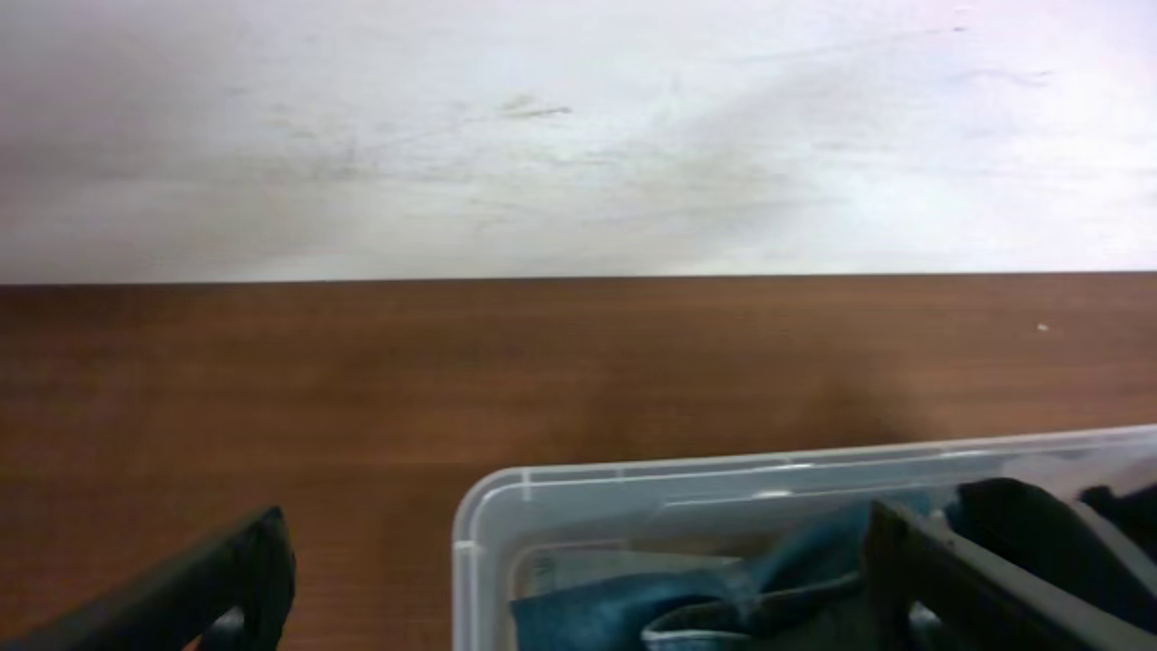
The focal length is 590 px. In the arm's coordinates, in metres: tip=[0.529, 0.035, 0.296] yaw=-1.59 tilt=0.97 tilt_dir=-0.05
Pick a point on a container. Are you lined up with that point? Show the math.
Container: pixel (601, 505)
Spot straight below the gripper: (556, 614)
Gap right in the image: about 0.021 m
Gap up in the image: about 0.047 m
Image right, in the arm's axes = (cos(yaw), sin(yaw)) = (cos(-1.59), sin(-1.59)) = (-0.019, -1.000)
Image up, in the arm's axes = (-sin(yaw), cos(yaw)) = (1.000, -0.019)
Move = gap right * image right + gap up * image up = 0.021 * (-0.019, -1.000) + 0.047 * (1.000, -0.019) = (0.047, -0.022) m
Goal = tip + move = (0.529, 0.035) + (0.047, -0.022) = (0.576, 0.013) m
Length of the move = sqrt(0.047^2 + (-0.022)^2) = 0.052 m
Lined up (within 0.02 m)? 0.052 >= 0.02, so no
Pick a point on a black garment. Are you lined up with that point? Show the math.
Black garment: pixel (1009, 518)
Spot straight below the gripper: (556, 614)
Gap right in the image: about 0.222 m
Gap up in the image: about 0.042 m
Image right, in the arm's axes = (cos(yaw), sin(yaw)) = (cos(-1.59), sin(-1.59)) = (-0.019, -1.000)
Image up, in the arm's axes = (-sin(yaw), cos(yaw)) = (1.000, -0.019)
Move = gap right * image right + gap up * image up = 0.222 * (-0.019, -1.000) + 0.042 * (1.000, -0.019) = (0.038, -0.223) m
Goal = tip + move = (0.529, 0.035) + (0.038, -0.223) = (0.567, -0.188) m
Length of the move = sqrt(0.038^2 + (-0.223)^2) = 0.226 m
Lined up (within 0.02 m)? 0.226 >= 0.02, so no
